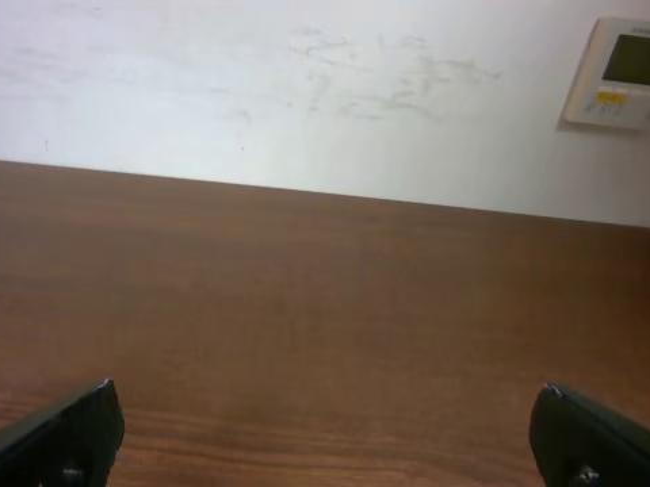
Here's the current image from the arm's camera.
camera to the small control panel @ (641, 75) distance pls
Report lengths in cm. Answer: 54.0 centimeters.
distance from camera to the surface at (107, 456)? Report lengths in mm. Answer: 90 millimeters.
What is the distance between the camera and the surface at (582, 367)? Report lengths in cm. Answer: 36.9 centimeters.
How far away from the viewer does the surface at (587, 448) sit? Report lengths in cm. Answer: 7.6 centimeters.
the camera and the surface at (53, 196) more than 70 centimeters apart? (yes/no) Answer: No.
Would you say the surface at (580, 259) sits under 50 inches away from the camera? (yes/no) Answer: Yes.
